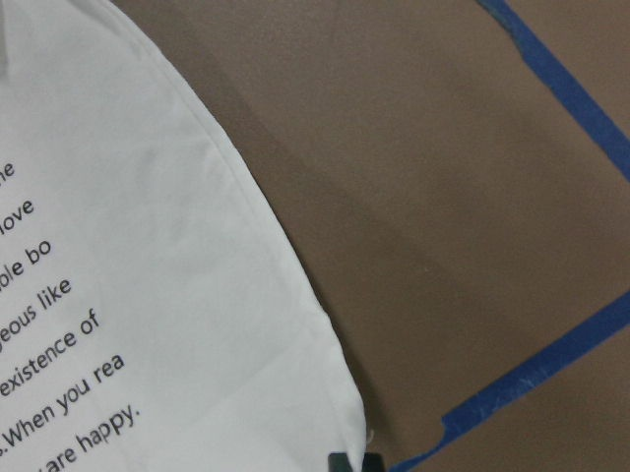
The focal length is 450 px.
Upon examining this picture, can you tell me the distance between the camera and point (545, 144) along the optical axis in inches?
7.24

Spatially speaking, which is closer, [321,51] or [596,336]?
[596,336]

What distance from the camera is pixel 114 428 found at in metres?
0.215

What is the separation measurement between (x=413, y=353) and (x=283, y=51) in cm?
14.6

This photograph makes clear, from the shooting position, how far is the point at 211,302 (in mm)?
209

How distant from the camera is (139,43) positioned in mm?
222

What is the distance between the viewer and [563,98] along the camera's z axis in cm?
18.3

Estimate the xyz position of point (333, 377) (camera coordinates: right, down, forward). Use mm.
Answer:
(7, 59, 189)

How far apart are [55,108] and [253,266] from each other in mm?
133

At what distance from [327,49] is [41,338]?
19.6 cm

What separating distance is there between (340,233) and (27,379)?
172mm

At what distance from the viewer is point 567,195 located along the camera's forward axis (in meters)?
0.181

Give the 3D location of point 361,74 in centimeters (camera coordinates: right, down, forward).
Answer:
(2.0, -7.1, 20.1)

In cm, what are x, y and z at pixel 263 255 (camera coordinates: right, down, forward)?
(-2.4, 0.9, 20.5)

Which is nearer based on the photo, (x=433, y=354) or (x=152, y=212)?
(x=433, y=354)

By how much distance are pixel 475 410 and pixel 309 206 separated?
109 millimetres

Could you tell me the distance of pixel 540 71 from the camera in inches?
7.30

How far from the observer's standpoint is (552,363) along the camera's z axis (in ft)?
0.587

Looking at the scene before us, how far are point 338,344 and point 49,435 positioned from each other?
151 millimetres

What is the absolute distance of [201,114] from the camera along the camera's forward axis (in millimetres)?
215
